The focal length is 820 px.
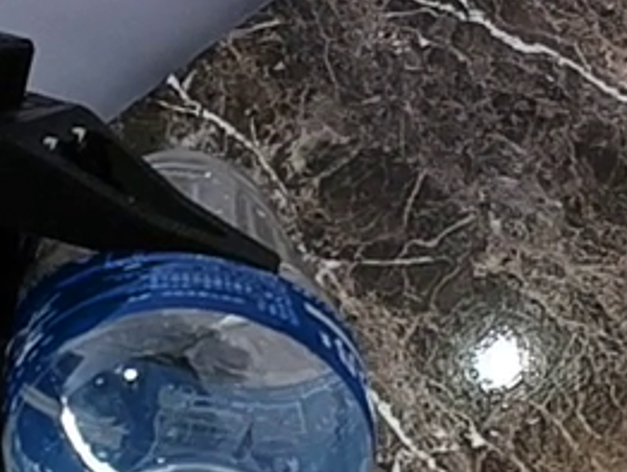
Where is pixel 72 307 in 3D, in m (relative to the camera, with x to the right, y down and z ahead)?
(-0.044, 0.013, 0.144)

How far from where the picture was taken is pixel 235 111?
1.862 ft

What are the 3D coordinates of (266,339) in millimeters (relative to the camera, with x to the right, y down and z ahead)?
(-8, 18, 142)

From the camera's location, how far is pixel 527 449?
15.23 inches

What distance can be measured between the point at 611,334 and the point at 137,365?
323 millimetres

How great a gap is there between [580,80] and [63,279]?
0.40m

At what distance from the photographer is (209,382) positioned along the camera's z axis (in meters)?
0.13

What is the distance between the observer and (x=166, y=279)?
150mm

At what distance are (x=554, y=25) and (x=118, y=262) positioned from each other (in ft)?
1.38

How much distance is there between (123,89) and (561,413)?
17.11 inches

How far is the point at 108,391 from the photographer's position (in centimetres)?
13.0

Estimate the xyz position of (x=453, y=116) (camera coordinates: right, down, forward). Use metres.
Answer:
(0.087, -0.073, 0.498)

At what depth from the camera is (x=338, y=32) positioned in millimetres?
569

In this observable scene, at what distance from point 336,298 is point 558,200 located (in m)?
0.14

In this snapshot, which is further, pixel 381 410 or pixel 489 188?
pixel 489 188

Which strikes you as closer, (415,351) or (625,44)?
(415,351)

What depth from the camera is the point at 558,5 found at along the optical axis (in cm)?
50.8

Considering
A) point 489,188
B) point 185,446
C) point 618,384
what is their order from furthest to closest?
point 489,188, point 618,384, point 185,446

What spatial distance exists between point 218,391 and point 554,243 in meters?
0.34

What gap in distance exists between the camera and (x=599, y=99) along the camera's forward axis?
46.5 centimetres

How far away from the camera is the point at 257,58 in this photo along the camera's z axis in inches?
23.04

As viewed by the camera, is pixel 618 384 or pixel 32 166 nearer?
pixel 32 166

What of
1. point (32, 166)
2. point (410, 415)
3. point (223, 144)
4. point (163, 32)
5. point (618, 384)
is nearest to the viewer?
point (32, 166)
